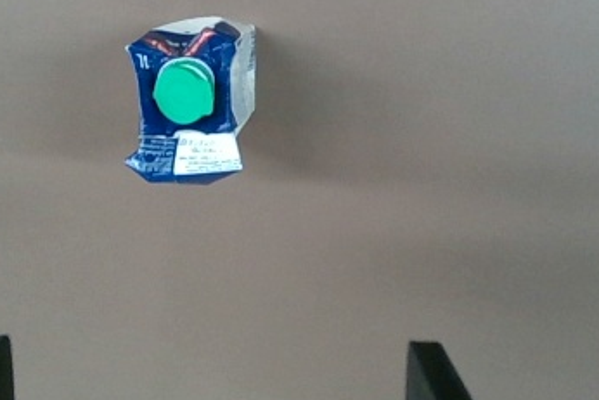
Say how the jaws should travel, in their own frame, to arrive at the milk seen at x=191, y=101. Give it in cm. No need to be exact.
2 cm to the left, 4 cm up, 19 cm forward.
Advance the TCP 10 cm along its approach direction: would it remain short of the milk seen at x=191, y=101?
Yep.
